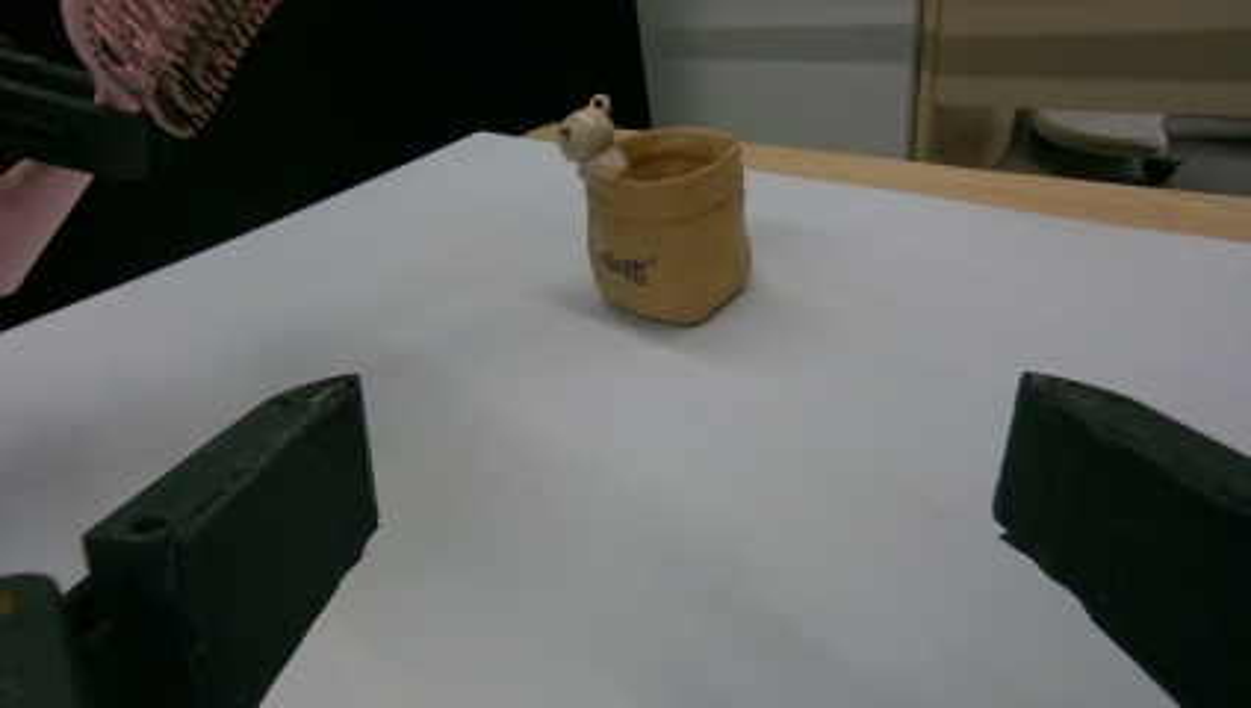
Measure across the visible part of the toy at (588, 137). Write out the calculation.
Real size: about 3.0 cm
Edge pixels: (581, 109), (599, 175)
Size in pixels = sqrt((599 - 581)^2 + (175 - 109)^2) = 68 px
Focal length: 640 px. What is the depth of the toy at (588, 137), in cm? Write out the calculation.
Depth = focal length * real size / size in pixels = 640 * 3.0 / 68 = 28.2 cm
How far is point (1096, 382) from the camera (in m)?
0.239
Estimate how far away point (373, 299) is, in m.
0.413
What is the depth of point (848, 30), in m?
1.389
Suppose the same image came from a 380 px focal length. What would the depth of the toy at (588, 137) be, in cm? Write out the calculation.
Depth = focal length * real size / size in pixels = 380 * 3.0 / 68 = 16.8 cm
